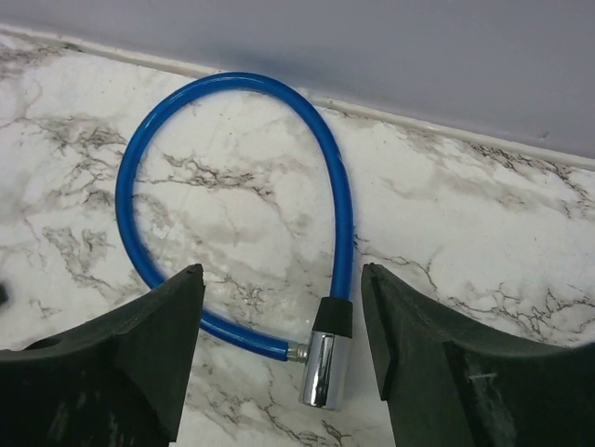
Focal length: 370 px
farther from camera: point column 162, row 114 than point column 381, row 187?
Yep

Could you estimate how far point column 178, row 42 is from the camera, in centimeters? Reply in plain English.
The estimated depth of point column 178, row 42 from the camera is 29.6 centimeters.

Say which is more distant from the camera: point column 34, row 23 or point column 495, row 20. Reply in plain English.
Of the two, point column 34, row 23 and point column 495, row 20, the farther is point column 34, row 23.

